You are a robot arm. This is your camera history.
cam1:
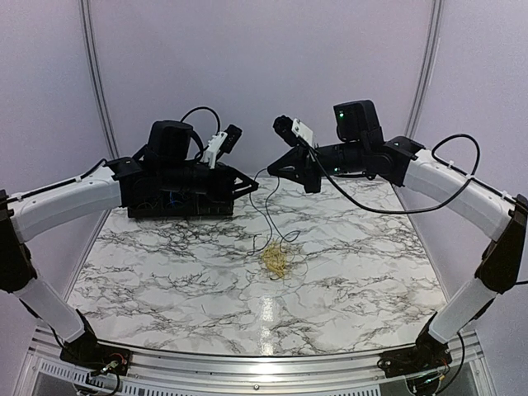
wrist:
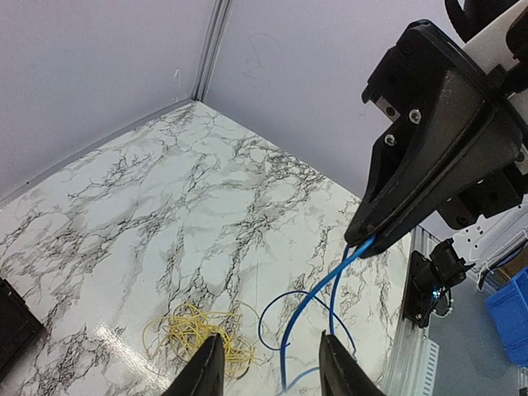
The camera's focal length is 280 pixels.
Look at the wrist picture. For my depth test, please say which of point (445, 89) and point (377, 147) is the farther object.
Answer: Point (377, 147).
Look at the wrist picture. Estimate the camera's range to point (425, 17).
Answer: Approx. 434 mm.
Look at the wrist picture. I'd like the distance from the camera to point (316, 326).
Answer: Approx. 415 mm.
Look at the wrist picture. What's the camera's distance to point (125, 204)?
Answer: Approx. 446 mm.
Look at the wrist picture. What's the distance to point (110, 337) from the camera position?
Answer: Approx. 300 mm.
